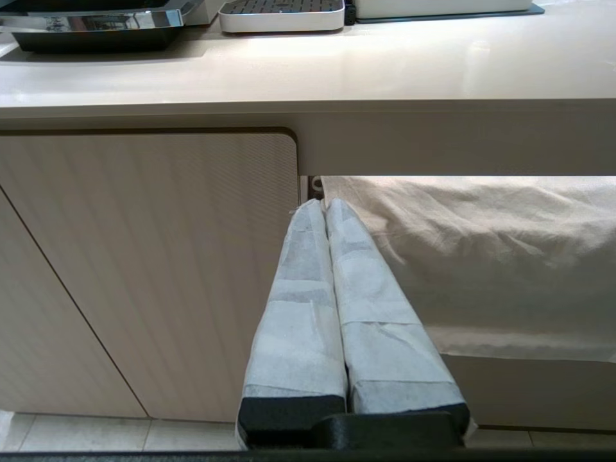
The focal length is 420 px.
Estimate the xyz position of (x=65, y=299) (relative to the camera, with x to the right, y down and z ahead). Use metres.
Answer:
(-0.436, 0.123, 0.725)

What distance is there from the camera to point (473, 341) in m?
0.81

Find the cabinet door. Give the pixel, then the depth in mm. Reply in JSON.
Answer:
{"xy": [134, 256], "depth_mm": 638}

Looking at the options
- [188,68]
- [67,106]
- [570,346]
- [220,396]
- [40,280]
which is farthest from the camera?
[220,396]

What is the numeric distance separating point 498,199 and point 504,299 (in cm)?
19.1

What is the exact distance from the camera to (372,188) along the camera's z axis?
81.1 centimetres

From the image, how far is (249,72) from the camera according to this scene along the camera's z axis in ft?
1.74

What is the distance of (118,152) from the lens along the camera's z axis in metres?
0.51

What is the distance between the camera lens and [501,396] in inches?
37.27

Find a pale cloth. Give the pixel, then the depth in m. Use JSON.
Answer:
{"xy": [519, 256], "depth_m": 0.778}

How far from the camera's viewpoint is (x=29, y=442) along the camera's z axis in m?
1.05

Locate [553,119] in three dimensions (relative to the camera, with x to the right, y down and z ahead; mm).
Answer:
(274, -124, 477)

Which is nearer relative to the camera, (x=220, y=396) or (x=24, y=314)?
(x=24, y=314)

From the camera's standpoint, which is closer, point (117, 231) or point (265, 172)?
point (265, 172)

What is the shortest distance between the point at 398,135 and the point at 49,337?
78.6cm

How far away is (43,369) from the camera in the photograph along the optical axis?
91.7cm

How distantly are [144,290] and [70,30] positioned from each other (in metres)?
0.40

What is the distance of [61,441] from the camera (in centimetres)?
105.4

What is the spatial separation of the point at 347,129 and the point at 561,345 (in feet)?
2.05
